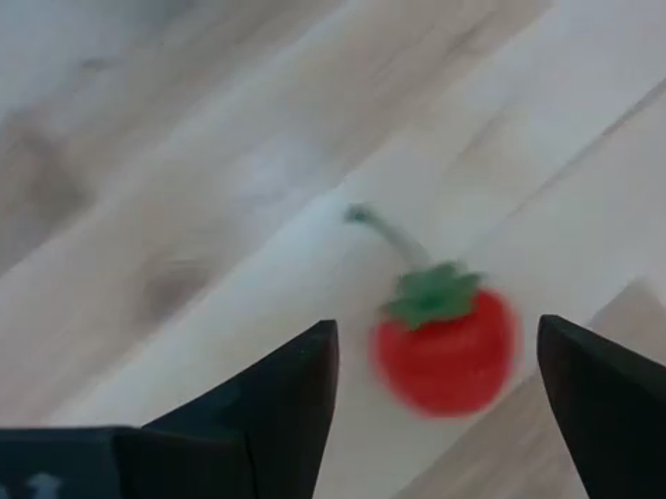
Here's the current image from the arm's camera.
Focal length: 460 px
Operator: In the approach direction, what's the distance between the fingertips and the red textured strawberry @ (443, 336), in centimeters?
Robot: 0.5 cm
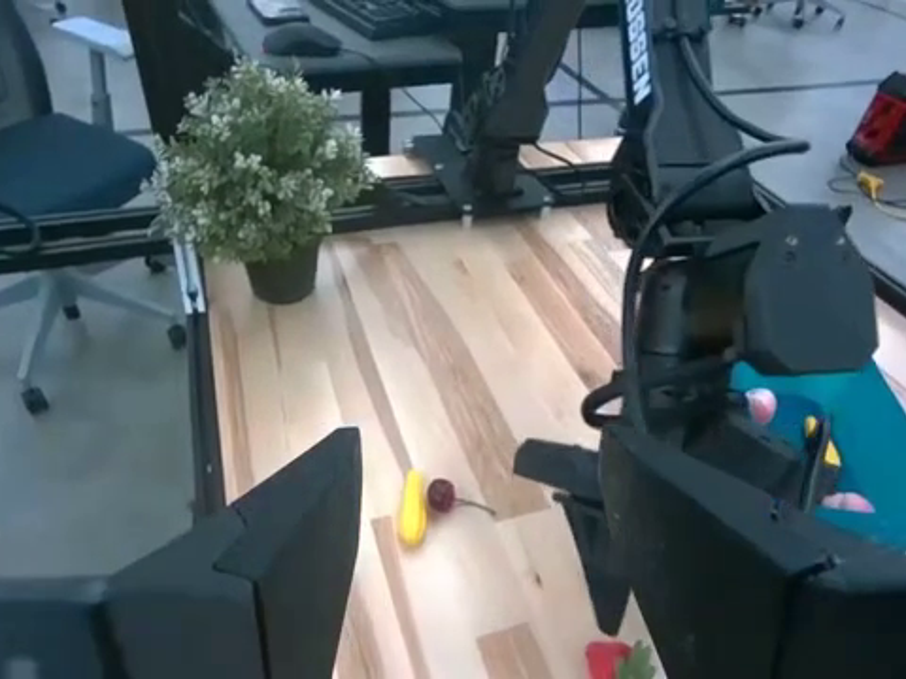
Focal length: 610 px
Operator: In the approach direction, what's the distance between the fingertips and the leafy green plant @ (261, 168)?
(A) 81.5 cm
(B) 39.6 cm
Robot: (B) 39.6 cm
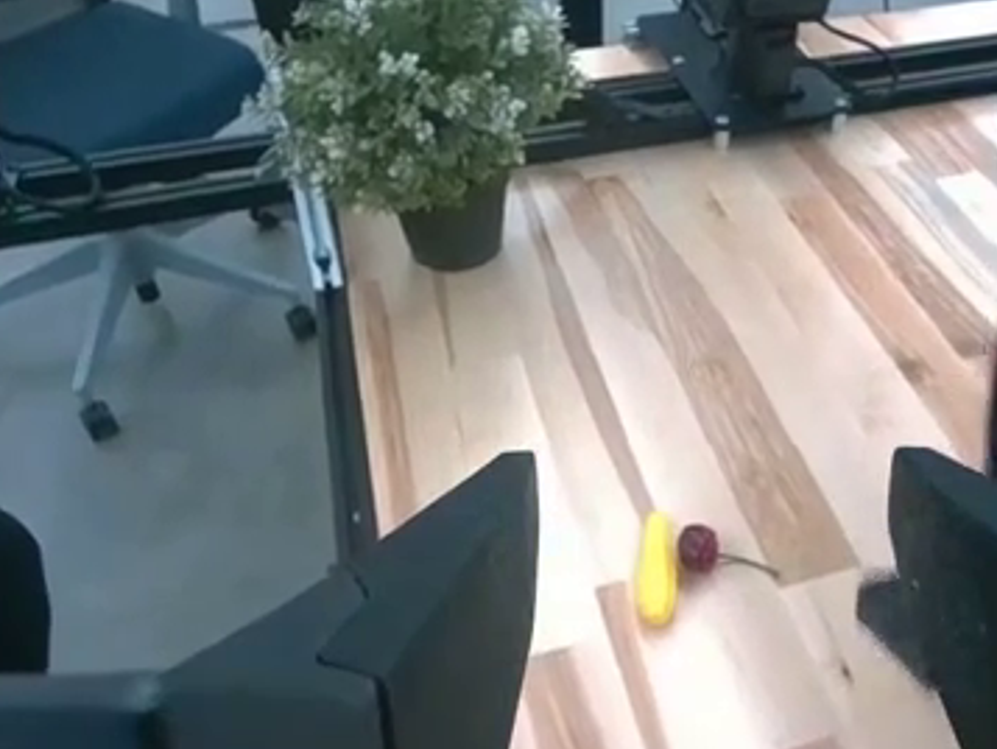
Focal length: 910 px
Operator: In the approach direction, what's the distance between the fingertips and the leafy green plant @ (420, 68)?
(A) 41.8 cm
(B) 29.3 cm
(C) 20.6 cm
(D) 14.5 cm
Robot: (A) 41.8 cm
